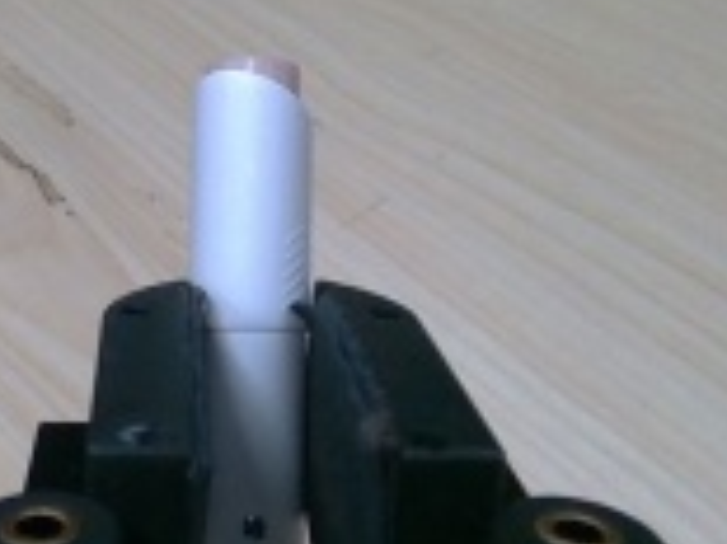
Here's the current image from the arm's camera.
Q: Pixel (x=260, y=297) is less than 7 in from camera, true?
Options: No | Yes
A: Yes
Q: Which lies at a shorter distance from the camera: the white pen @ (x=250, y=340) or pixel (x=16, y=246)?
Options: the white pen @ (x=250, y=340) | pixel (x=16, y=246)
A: the white pen @ (x=250, y=340)
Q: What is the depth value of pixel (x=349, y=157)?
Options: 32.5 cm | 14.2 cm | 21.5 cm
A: 32.5 cm
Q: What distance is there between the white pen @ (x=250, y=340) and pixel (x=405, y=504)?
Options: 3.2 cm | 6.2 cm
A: 3.2 cm
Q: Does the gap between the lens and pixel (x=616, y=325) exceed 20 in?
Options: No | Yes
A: No
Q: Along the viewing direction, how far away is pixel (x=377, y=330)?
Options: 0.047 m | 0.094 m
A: 0.094 m
